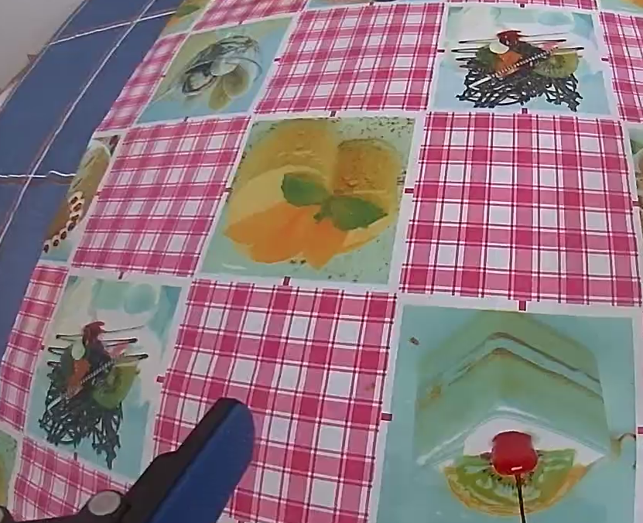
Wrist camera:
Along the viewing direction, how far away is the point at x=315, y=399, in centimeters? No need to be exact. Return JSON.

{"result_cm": 22}

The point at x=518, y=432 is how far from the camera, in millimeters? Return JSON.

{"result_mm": 186}

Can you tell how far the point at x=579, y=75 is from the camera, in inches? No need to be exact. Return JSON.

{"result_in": 11}

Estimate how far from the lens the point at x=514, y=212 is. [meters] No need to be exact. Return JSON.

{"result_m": 0.24}

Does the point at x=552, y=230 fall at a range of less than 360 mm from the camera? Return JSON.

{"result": true}

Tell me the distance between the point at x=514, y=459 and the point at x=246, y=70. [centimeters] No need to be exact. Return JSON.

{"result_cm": 33}

